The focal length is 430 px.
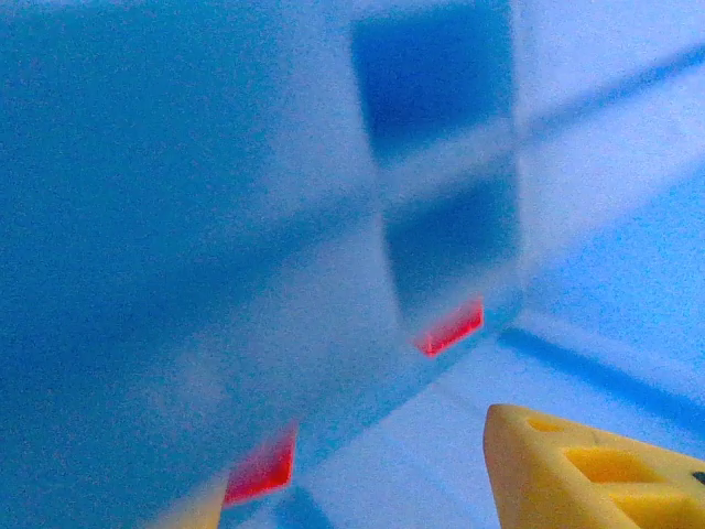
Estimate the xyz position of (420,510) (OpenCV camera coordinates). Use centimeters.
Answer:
(2.4, 8.9, 15.5)

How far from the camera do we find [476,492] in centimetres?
15.7

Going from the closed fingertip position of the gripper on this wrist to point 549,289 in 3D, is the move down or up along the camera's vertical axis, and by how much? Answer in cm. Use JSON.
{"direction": "up", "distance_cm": 2.3}

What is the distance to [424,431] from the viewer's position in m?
0.19

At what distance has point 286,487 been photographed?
6.70 inches

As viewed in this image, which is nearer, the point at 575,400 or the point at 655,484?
the point at 655,484

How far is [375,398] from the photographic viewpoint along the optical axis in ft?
0.62

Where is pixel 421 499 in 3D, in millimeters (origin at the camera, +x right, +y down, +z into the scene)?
(25, 87, 159)

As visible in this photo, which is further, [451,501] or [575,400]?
[575,400]

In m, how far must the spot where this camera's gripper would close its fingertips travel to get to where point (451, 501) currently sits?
0.09

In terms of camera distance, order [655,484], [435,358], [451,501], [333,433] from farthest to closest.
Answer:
[435,358] > [333,433] > [451,501] > [655,484]

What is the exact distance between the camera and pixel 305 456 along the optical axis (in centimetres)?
17.2

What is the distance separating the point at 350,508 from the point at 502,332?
0.12 meters

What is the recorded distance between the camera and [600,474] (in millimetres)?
72

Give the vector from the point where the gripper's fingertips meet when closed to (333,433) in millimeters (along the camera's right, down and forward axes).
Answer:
(-10, 34, 85)

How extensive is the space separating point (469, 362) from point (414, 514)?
8.3cm

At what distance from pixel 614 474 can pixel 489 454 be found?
26mm

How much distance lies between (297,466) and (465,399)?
80 millimetres

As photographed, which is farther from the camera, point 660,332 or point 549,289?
point 549,289

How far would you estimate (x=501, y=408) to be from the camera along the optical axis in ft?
0.28

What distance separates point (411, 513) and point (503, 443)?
0.09 m

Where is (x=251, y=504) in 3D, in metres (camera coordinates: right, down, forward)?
(-0.039, 0.091, 0.162)

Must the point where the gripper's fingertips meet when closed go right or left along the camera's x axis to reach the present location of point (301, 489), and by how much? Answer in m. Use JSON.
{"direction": "left", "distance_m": 0.022}

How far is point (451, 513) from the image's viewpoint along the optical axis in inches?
6.00

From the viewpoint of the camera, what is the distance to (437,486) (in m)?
0.16

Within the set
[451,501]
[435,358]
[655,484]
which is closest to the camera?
[655,484]

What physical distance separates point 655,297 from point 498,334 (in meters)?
0.07
